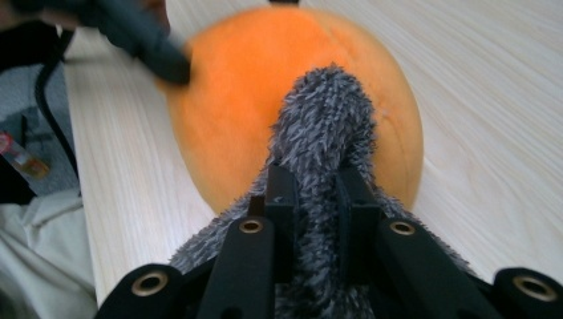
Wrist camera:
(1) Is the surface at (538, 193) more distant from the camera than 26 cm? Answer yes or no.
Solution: No.
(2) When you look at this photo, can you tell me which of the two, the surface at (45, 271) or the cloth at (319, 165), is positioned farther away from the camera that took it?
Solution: For the surface at (45, 271) versus the cloth at (319, 165), the deeper object is the surface at (45, 271).
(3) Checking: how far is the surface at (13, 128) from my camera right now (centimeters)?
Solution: The surface at (13, 128) sits 117.2 cm from the camera.
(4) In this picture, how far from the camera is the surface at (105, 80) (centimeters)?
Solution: From the viewpoint of this photo, the surface at (105, 80) is 27.1 cm away.
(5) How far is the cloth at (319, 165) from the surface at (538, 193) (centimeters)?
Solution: Going straight from the cloth at (319, 165) to the surface at (538, 193) covers 18.0 cm.
